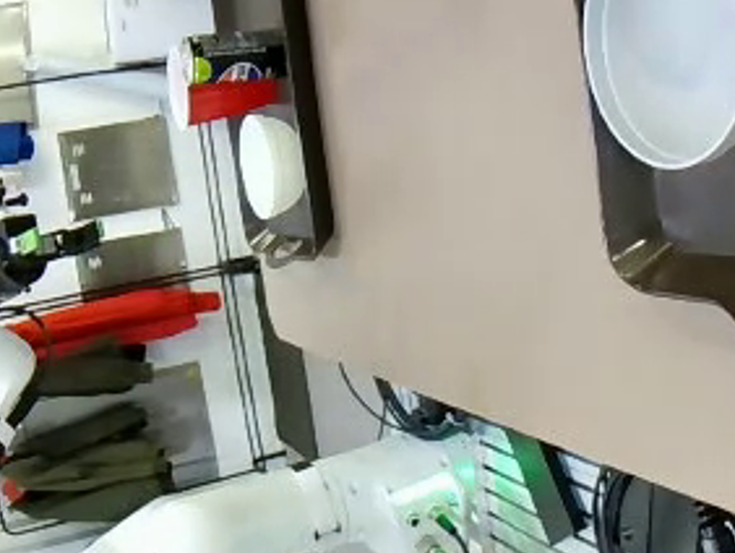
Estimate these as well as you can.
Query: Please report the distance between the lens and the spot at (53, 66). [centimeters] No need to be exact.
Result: about 416 centimeters
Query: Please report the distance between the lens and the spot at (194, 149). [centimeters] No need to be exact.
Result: about 447 centimeters
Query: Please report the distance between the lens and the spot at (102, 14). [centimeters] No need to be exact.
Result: about 421 centimeters
